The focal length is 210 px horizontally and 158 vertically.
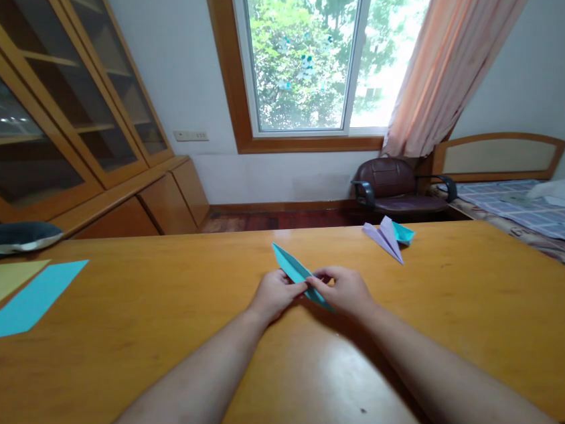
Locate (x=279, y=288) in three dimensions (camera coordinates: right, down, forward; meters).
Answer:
(-0.004, 0.174, 0.359)

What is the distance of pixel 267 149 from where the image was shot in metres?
1.69

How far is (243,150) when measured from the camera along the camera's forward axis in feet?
5.48

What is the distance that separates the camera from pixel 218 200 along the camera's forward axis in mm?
2054

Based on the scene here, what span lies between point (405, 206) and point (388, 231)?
0.94 metres

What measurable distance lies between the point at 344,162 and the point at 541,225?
1.31 m

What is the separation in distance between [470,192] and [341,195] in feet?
3.15

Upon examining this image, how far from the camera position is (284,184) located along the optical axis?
6.300ft

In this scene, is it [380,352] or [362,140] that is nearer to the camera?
[380,352]

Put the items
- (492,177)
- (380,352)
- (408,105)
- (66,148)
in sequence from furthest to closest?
(492,177) → (408,105) → (66,148) → (380,352)

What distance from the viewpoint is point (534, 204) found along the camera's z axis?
1.30 m

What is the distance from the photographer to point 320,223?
6.042 ft

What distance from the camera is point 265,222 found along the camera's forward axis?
6.268ft

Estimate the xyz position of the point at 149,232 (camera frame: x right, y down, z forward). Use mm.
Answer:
(-700, 144, 1141)

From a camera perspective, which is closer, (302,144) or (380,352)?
(380,352)

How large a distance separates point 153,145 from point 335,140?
4.518 ft

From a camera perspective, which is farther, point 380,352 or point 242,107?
point 242,107

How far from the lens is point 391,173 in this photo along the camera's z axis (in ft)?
5.40

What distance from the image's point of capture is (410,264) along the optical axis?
0.49m

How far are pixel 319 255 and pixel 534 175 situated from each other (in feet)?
7.63

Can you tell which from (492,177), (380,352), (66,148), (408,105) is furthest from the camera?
(492,177)

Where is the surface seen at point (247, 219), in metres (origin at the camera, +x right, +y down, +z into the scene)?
(-0.317, 0.094, 1.958)

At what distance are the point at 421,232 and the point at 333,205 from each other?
140.6 centimetres
